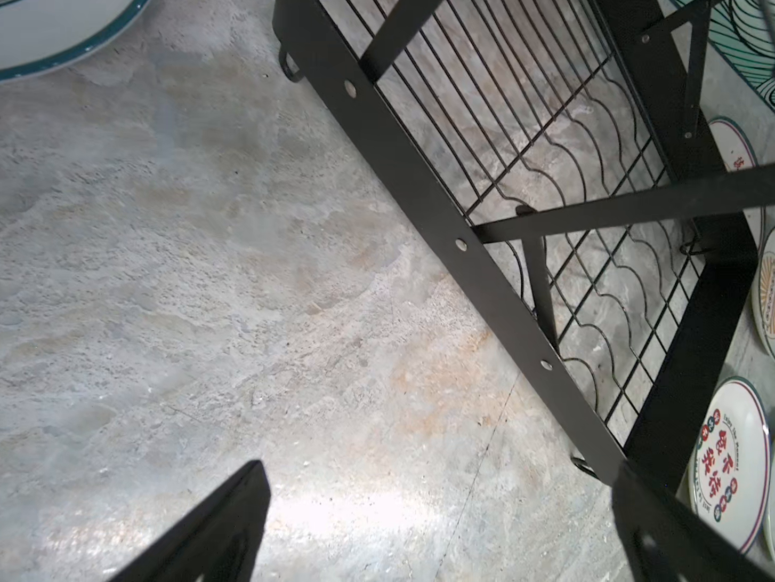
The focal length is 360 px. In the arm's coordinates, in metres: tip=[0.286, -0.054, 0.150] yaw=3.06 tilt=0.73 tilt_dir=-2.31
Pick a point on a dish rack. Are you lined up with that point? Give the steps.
Dish rack: at (498, 73)
Going straight down, the gripper lands at: (322, 379)
Gap right in the picture ≈ 0.130 m
Gap up in the picture ≈ 0.216 m
Picture right, in the arm's axes = (cos(yaw), sin(yaw)) = (cos(3.06), sin(3.06)) = (-0.997, 0.082)
Picture up, in the arm's axes = (-sin(yaw), cos(yaw)) = (-0.082, -0.997)
Move = gap right * picture right + gap up * picture up = 0.130 * (-0.997, 0.082) + 0.216 * (-0.082, -0.997) = (-0.147, -0.205) m
Goal = tip + move = (0.286, -0.054) + (-0.147, -0.205) = (0.139, -0.259) m
Distance to move = sqrt((-0.147)^2 + (-0.205)^2) = 0.252 m
Lined up (within 0.02 m)? 0.252 >= 0.02, so no
